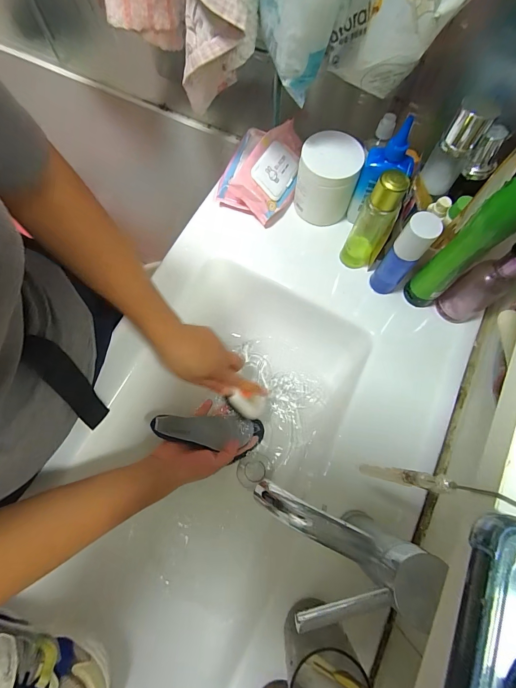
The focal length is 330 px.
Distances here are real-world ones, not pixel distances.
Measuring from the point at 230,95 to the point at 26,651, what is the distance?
2.647ft

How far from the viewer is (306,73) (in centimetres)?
36.1

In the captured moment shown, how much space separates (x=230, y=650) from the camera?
0.41m

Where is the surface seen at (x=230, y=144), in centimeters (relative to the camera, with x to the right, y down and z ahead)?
(-5.2, -38.0, 61.9)

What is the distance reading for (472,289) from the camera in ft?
1.48

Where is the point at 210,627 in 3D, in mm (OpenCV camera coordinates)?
(-63, 373, 428)

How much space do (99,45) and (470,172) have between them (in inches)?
26.37

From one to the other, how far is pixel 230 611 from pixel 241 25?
69.2cm

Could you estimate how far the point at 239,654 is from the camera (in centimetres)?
40.6

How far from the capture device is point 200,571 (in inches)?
18.71

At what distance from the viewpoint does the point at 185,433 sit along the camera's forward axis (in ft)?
1.60

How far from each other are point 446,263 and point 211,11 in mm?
370

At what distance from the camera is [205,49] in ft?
1.17

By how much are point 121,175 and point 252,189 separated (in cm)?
46.9

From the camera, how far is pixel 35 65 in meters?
0.64

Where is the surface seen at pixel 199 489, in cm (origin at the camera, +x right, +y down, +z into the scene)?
(-9.7, 24.1, 53.9)

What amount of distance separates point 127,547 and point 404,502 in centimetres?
39.6

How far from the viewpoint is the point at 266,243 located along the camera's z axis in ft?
1.83

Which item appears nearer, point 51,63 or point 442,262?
point 442,262

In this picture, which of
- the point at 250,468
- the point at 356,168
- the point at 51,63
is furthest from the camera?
the point at 51,63

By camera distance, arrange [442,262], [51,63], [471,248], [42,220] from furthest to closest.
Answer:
[51,63]
[442,262]
[471,248]
[42,220]

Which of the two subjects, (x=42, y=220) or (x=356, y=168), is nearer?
(x=42, y=220)

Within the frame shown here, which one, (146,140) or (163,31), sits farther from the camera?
(146,140)
